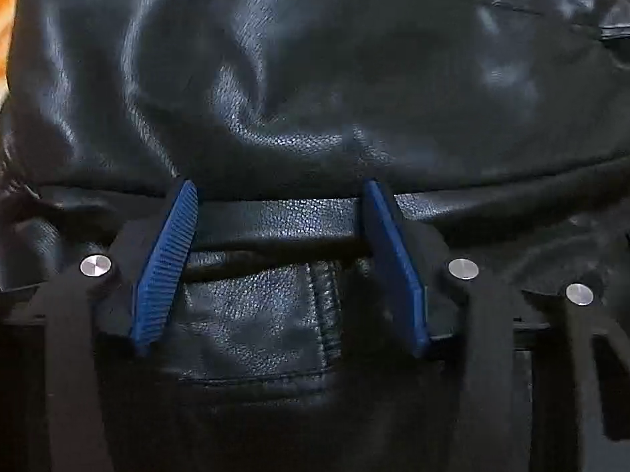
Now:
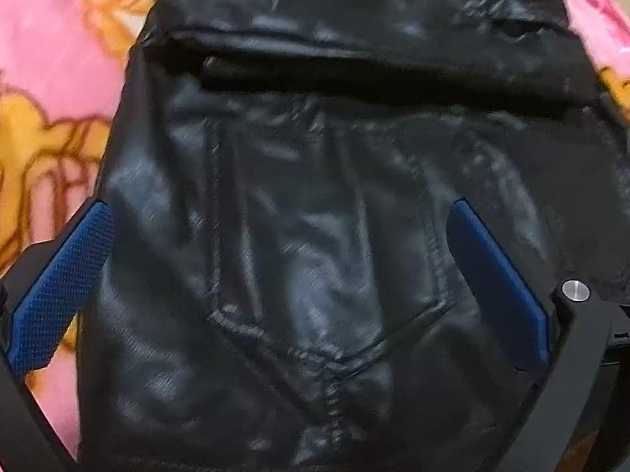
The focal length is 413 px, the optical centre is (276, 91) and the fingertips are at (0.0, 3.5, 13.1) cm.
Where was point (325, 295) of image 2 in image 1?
out of view
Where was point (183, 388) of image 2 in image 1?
out of view
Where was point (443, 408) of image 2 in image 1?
out of view
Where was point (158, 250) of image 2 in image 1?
out of view
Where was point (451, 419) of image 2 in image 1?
out of view
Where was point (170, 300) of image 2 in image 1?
out of view
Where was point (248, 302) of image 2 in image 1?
out of view
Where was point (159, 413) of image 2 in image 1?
out of view
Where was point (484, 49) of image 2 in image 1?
[614, 103]
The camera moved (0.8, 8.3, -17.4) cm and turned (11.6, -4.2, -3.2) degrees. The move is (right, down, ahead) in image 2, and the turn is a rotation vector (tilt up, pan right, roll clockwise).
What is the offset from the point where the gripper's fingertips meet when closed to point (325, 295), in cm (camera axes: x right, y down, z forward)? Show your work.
Same point in image 1: out of view, so can't triangulate
Estimated depth ≈ 18.5 cm
Right of the camera ≈ 2.4 cm
Down from the camera ≈ 10.1 cm
From the fingertips = (right, down, depth) − fingertips = (2.4, 10.1, 18.5) − (0.0, 3.5, 13.1) = (2.4, 6.6, 5.4) cm
Between the fingers? no
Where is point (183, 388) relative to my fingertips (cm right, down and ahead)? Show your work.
Same point in image 1: out of view, so can't triangulate
Estimated depth ≈ 13.8 cm
Right of the camera ≈ -4.0 cm
Down from the camera ≈ 12.6 cm
From the fingertips = (right, down, depth) − fingertips = (-4.0, 12.6, 13.8) − (0.0, 3.5, 13.1) = (-4.0, 9.1, 0.7) cm
Between the fingers? no
